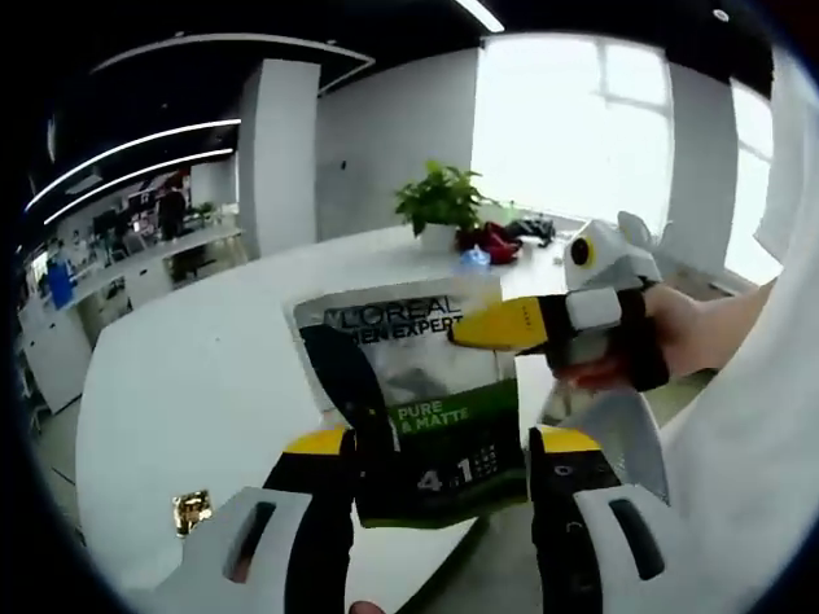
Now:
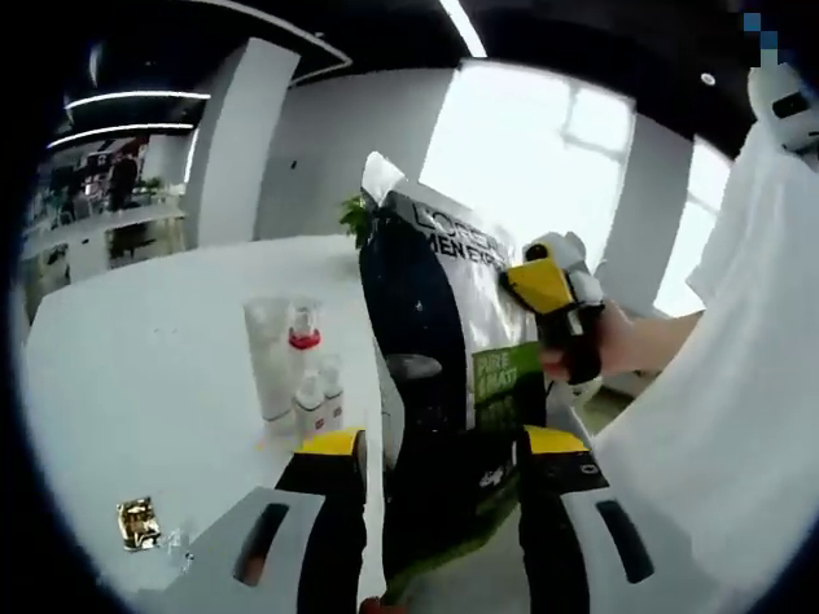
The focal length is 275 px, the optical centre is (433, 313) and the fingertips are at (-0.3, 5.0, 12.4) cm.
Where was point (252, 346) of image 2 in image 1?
[298, 344]
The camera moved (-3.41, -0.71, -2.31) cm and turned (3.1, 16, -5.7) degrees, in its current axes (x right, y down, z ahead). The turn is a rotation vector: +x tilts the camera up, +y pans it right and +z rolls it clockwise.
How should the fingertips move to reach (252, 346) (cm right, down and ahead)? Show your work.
Same point in image 1: (298, 344)
Lens distortion: too large to triangulate
Depth ≈ 23.1 cm
Right of the camera ≈ -18.2 cm
Down from the camera ≈ 3.3 cm
Offset = (right, down, depth) − fingertips = (-18.2, 3.3, 23.1) − (-0.3, 5.0, 12.4) = (-17.9, -1.7, 10.7) cm
Between the fingers? no
